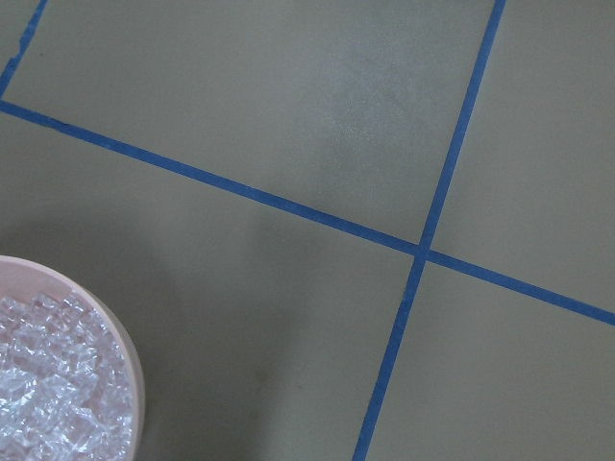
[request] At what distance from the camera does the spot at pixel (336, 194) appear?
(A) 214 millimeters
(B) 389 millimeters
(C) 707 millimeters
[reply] B
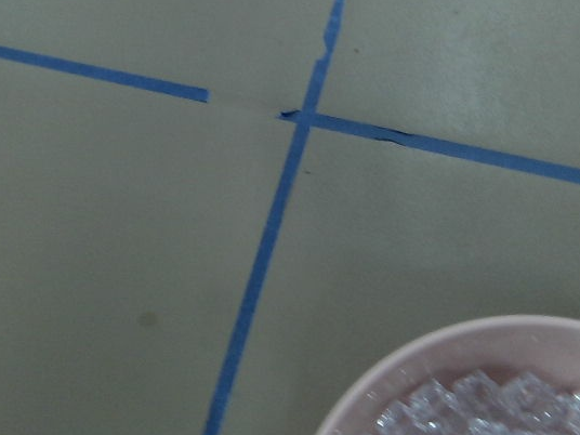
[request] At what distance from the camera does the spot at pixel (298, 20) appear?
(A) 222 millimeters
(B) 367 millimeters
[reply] B
